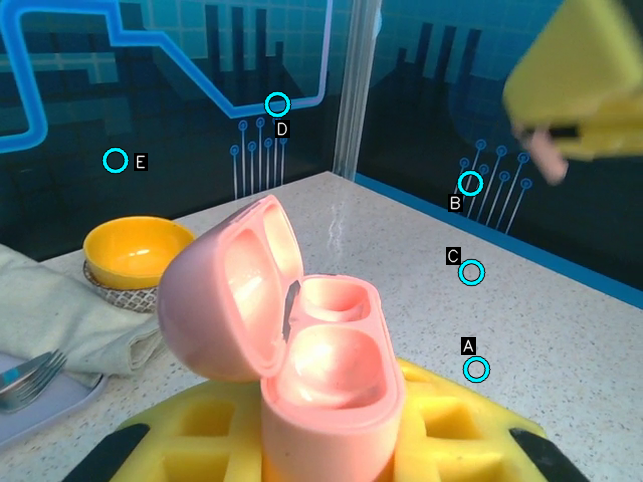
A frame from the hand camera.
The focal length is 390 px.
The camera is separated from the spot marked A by 40.7 centimeters.
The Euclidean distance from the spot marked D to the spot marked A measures 51.9 centimeters.
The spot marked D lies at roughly 68.0 centimeters from the camera.
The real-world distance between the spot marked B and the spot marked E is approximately 57.3 centimeters.
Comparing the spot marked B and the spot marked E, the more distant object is the spot marked B.
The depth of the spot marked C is 56.0 centimeters.
